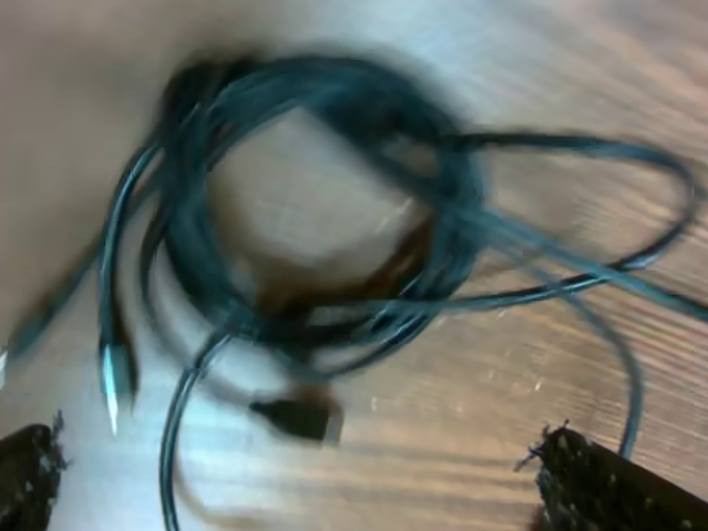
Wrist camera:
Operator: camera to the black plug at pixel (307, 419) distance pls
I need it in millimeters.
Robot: About 201 millimeters.
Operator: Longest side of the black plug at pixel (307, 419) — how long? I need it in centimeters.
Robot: 3.0 centimeters.
